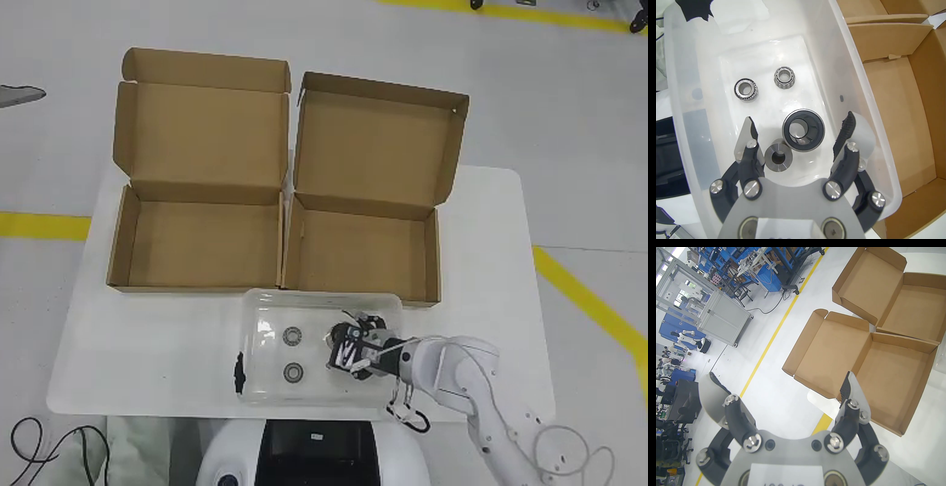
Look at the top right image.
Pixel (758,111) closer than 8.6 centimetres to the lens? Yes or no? no
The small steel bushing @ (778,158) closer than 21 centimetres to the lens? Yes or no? yes
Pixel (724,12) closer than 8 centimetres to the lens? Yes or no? no
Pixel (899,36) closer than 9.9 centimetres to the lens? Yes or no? no
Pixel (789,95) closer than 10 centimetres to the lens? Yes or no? no
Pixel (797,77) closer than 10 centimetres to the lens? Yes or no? no
